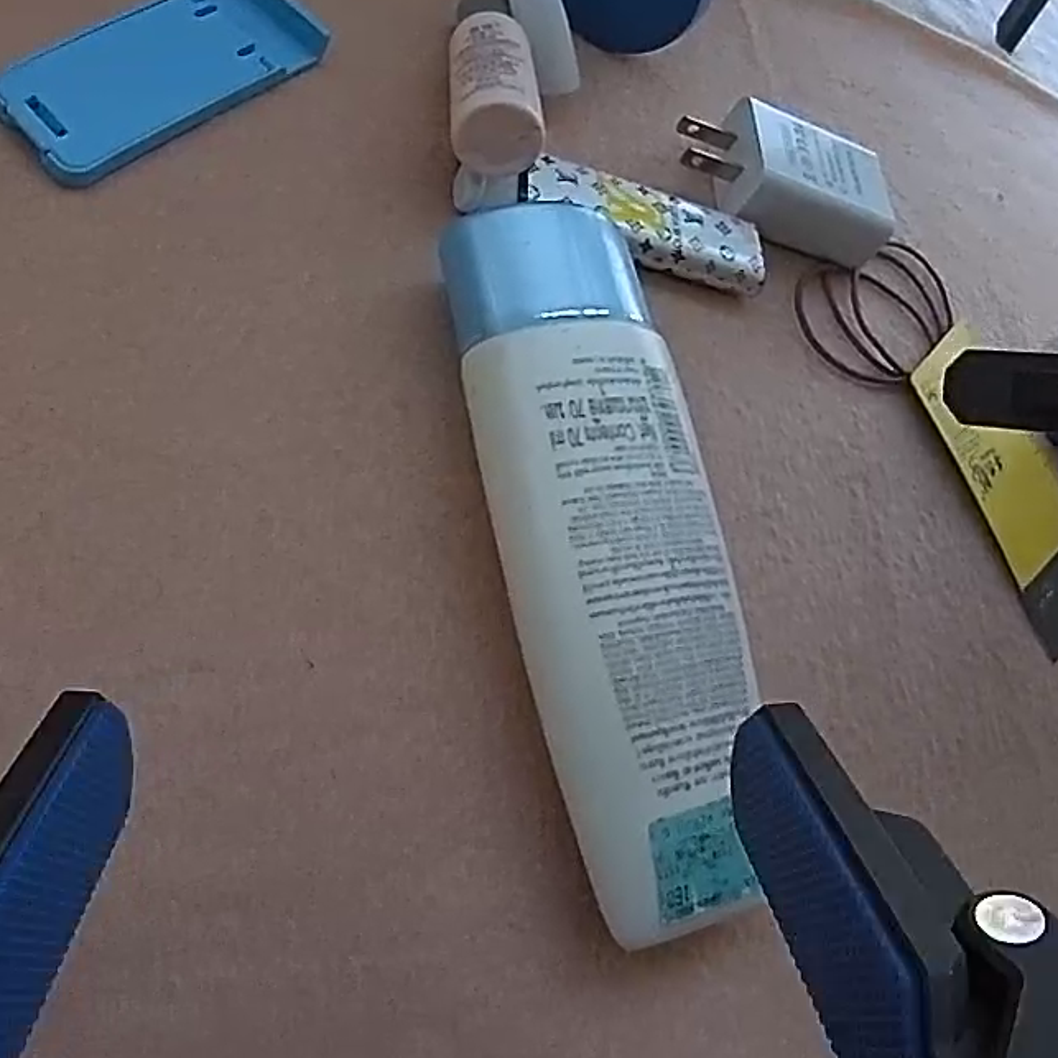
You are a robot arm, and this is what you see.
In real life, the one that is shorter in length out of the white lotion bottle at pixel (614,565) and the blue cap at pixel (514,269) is the blue cap.
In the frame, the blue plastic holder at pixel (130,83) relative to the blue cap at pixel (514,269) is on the left.
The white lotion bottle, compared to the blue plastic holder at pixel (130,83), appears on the right side in the image.
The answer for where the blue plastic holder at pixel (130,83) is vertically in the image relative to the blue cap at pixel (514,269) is up.
